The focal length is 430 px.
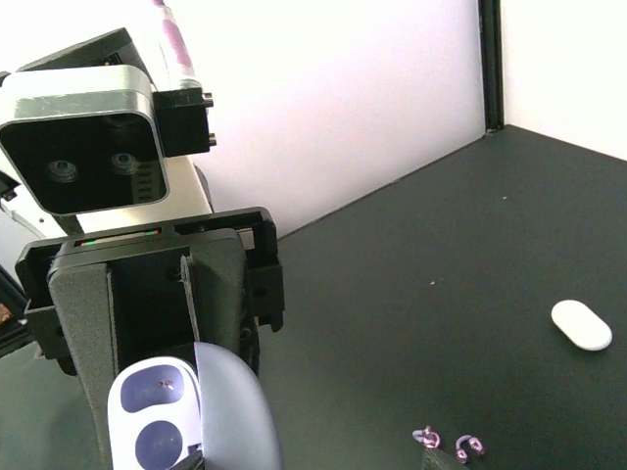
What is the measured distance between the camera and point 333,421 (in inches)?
18.97

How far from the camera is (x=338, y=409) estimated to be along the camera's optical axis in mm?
492

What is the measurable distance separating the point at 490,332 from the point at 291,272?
32.5 centimetres

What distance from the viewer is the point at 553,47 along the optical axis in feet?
2.467

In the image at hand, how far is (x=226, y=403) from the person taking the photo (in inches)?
4.19

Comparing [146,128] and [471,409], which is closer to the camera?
[146,128]

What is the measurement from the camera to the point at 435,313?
22.15 inches

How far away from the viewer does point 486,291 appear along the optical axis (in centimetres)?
56.8

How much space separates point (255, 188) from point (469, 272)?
42.2 centimetres

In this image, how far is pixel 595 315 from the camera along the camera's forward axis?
0.476m

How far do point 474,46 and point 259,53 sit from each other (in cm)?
45.5

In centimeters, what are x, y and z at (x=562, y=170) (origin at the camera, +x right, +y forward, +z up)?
(42.6, 72.8, 11.0)

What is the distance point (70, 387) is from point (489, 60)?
0.974 meters

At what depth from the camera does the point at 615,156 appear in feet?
2.420

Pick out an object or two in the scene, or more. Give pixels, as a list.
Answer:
- case [155, 410]

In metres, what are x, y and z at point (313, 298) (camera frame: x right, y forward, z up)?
(-0.001, 0.654, -0.097)

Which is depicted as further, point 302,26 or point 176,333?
point 302,26
